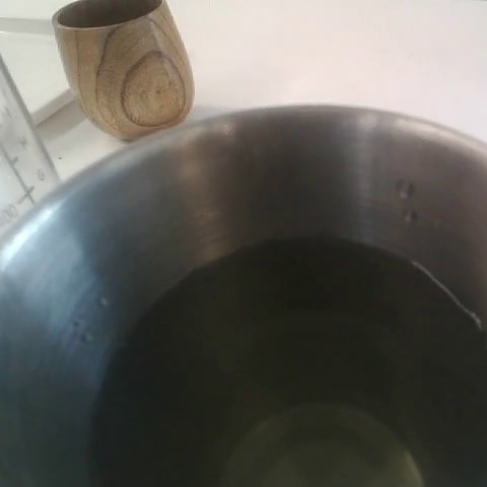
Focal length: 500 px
<question>Distance and direction, both horizontal and vertical, from the gripper's aim to the brown cup at (124,55) (m)? Leave out the unit. Use signs: + is right and down.</question>
<answer>-0.109, -0.062</answer>
<question>Sideways move to line up with the measuring cup at (24,175), please. [m] Leave out the unit. Count right as positive.</question>
<answer>-0.084</answer>
<question>How much farther forward along the gripper's pointing direction is the measuring cup at (24,175) than the fingertips (m)? Leave out the unit.</question>
<answer>0.039</answer>
<question>Quick check: fingertips to the brown cup at (124,55), along the approach axis, how far (m)? Leave out the unit.</question>
<answer>0.206</answer>
